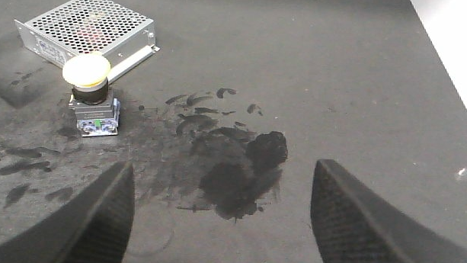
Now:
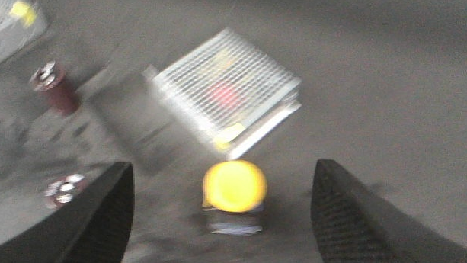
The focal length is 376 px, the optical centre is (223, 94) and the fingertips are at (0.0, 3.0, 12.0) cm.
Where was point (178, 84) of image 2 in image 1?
[45, 28]
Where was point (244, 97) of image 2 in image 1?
[106, 32]
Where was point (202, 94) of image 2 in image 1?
[67, 32]
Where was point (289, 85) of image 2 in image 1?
[145, 22]
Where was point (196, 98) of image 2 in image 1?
[61, 36]
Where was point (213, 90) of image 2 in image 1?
[78, 30]
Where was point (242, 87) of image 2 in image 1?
[104, 26]
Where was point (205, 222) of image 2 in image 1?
[73, 132]
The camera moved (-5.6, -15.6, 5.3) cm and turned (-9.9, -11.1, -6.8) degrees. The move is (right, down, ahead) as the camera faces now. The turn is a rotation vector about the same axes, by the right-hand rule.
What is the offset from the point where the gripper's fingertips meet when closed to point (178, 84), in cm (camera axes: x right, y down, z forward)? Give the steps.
Match in image 1: (45, 28)
Lens distortion: small
Without the rotation = (45, 28) rotated by (9.9, 11.1, 6.8) degrees = (134, -51)
Shift in y = -51 - 84 = -135 px
Pixels from centre = -51 - 94 = -145 px
Depth = (focal length × move down - pixels from centre × move ahead) / shift = (376 × (-15.6) - (-145) × 5.3) / (-135) = (-5865.6 - (-768.5)) / (-135) = -5097.1 / (-135) = 37.8 cm
Right of the camera = (x - centre x) × depth / focal length = (178 - 223) × 37.8 / 376 = -4.5 cm
Down from the camera = (y - centre y) × depth / focal length = (84 - 94) × 37.8 / 376 = -1.0 cm
Offset = (right, down, depth) - fingertips = (-4.5, -1.0, 37.8) - (0.0, 3.0, 12.0) = (-4.5, -4.0, 25.8) cm
Between the fingers? no
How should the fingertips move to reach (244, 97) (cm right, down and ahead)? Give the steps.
Match in image 1: (106, 32)
Lens distortion: small
Without the rotation = (106, 32) rotated by (9.9, 11.1, 6.8) degrees = (191, -43)
Shift in y = -43 - 97 = -140 px
Pixels from centre = -43 - 94 = -137 px
Depth = (focal length × move down - pixels from centre × move ahead) / shift = (376 × (-15.6) - (-137) × 5.3) / (-140) = (-5865.6 - (-726.1)) / (-140) = -5139.5 / (-140) = 36.7 cm
Right of the camera = (x - centre x) × depth / focal length = (244 - 223) × 36.7 / 376 = 2.0 cm
Down from the camera = (y - centre y) × depth / focal length = (97 - 94) × 36.7 / 376 = 0.3 cm
Offset = (right, down, depth) - fingertips = (2.0, 0.3, 36.7) - (0.0, 3.0, 12.0) = (2.0, -2.7, 24.7) cm
Between the fingers? no
